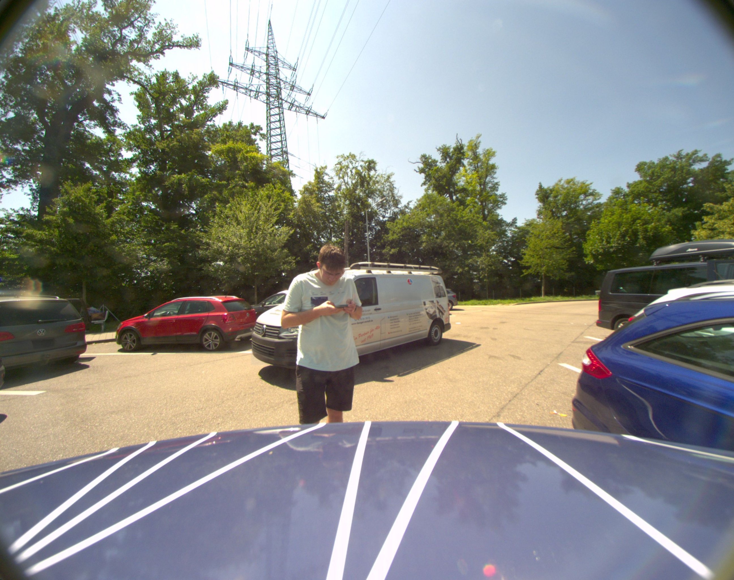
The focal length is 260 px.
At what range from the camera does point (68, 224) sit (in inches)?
465

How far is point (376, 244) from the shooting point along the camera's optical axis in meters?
27.8

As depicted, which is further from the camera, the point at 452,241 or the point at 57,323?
the point at 452,241

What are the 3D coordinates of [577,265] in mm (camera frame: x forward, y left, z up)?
(36103, -29229, 3820)

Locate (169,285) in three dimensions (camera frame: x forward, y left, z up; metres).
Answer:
(19.54, 15.07, 0.60)

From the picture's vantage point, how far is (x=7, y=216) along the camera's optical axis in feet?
59.1

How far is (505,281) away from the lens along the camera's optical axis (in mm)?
34947

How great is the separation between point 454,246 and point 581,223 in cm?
2885

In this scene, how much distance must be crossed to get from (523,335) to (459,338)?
214 centimetres

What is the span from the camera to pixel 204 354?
6.80 metres

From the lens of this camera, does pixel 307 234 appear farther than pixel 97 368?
Yes

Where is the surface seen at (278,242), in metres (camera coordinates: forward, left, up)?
(17.91, 6.27, 3.52)

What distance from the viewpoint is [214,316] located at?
6886 millimetres

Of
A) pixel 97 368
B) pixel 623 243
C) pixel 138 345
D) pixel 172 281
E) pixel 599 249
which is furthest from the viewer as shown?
pixel 599 249

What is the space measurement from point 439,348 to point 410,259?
2029cm

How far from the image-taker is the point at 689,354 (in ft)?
4.48

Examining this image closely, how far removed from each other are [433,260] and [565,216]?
76.5ft

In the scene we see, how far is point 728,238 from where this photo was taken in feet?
43.2

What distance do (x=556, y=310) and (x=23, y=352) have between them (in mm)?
21956

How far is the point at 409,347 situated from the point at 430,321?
0.99 meters

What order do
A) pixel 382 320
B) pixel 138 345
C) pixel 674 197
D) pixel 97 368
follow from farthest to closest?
pixel 674 197
pixel 138 345
pixel 97 368
pixel 382 320

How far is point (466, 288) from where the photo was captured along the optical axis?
31813 mm

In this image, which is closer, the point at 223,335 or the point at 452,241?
the point at 223,335
